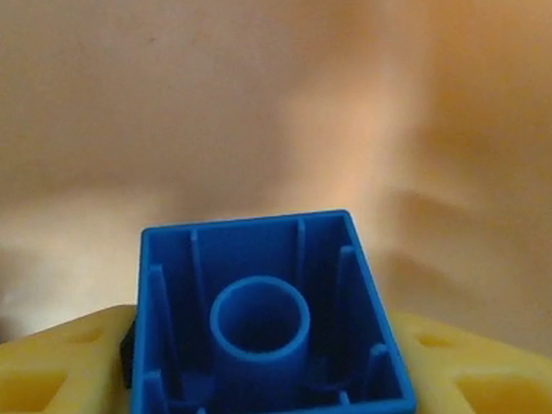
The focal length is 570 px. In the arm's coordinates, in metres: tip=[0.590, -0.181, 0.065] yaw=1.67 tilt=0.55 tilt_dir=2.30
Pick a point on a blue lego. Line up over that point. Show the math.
Blue lego: at (263, 334)
Spot straight below the gripper: (261, 336)
Offset right in the image ≈ -0.002 m
Offset up in the image ≈ 0.002 m
Image right, in the arm's axes = (cos(yaw), sin(yaw)) = (cos(1.67), sin(1.67)) = (-0.099, 0.995)
Image up, in the arm's axes = (-sin(yaw), cos(yaw)) = (-0.995, -0.099)
Move = offset right × image right + offset up × image up = -0.002 × (-0.099, 0.995) + 0.002 × (-0.995, -0.099) = (-0.002, -0.002) m
Goal = tip + move = (0.590, -0.181) + (-0.002, -0.002) = (0.588, -0.183) m
Length of the move = √((-0.002)² + (-0.002)²) = 0.003 m
Lined up before the move (within 0.02 m)? 0.003 < 0.02, so yes
